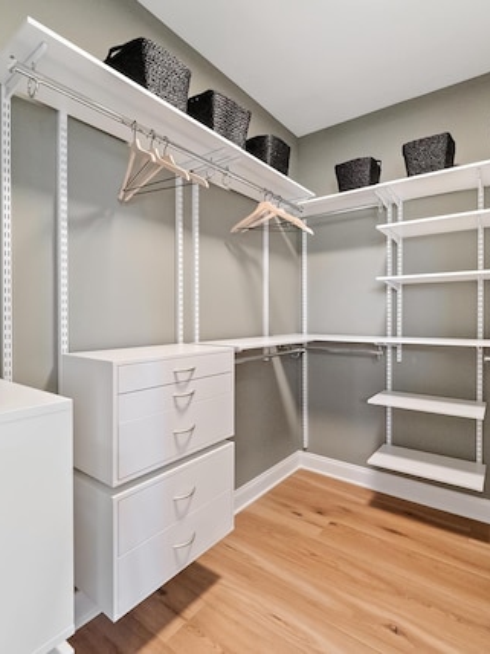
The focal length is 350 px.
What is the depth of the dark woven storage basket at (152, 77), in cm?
135.1
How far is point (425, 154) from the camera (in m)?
2.03
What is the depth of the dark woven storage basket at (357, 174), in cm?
229.1
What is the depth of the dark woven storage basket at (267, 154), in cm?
205.7
